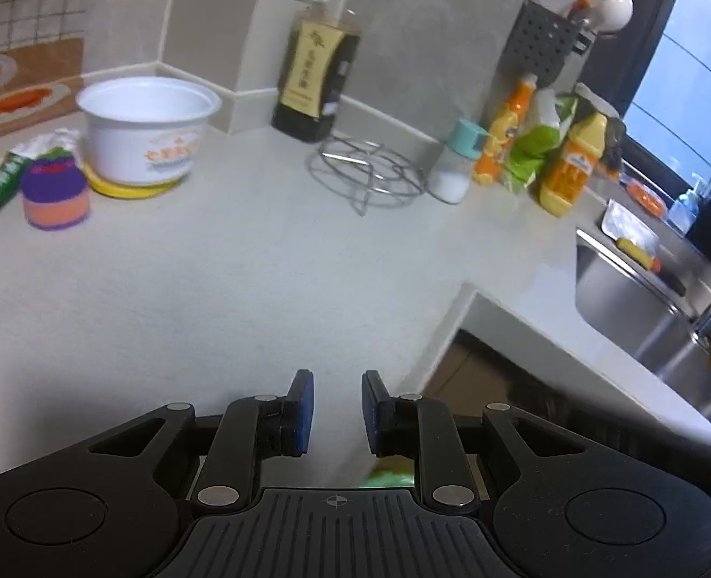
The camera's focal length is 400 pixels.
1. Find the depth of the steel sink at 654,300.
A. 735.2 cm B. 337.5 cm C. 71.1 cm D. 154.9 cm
C. 71.1 cm
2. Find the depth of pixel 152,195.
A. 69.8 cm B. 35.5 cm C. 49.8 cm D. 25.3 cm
B. 35.5 cm
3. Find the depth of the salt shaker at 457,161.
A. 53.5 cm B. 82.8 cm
A. 53.5 cm
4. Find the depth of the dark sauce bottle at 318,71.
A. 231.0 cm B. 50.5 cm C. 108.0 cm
B. 50.5 cm
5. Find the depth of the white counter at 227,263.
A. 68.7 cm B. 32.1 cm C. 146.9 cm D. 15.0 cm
B. 32.1 cm
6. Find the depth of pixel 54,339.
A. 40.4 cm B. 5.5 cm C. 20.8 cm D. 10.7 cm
C. 20.8 cm
